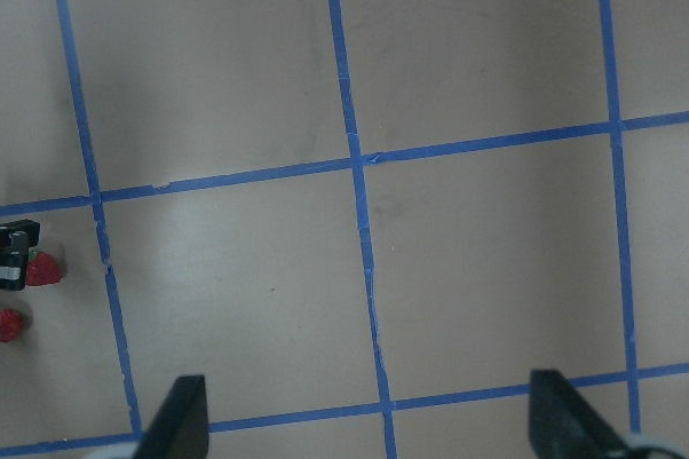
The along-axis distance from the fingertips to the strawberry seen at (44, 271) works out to 31 centimetres.
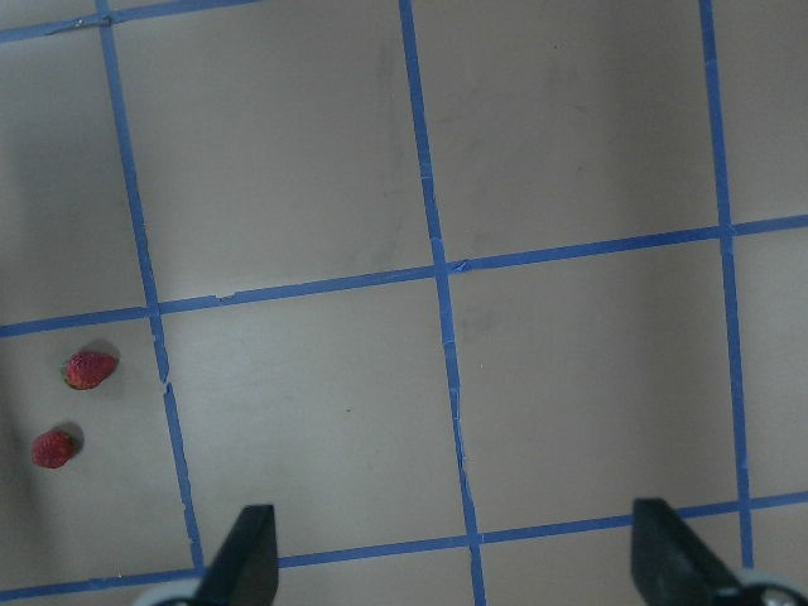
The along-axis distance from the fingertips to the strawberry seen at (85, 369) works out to 31 centimetres.
